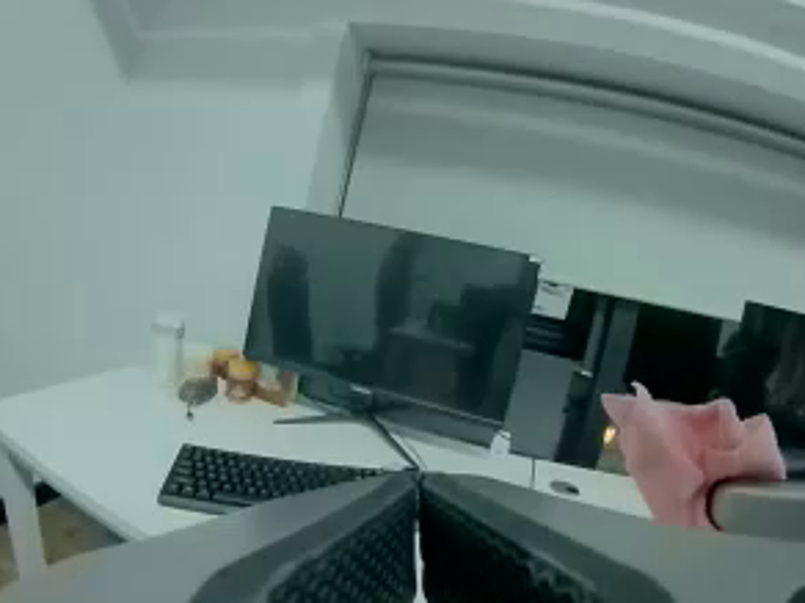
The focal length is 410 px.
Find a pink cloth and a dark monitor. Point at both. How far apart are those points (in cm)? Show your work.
Pink cloth: pixel (682, 452), depth ≈ 17.2 cm
Dark monitor: pixel (401, 315), depth ≈ 86.8 cm
Gap in the image plane ≈ 15.6 cm
Depth gap = 86.8 - 17.2 = 69.6 cm
Distance = sqrt(gap in the image plane^2 + depth gap^2) = sqrt(15.6^2 + 69.6^2) = 71.3 cm
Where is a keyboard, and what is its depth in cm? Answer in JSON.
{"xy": [210, 483], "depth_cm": 56.6}
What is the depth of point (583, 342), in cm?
117.6
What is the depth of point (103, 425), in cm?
65.4
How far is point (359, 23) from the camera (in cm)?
109.5
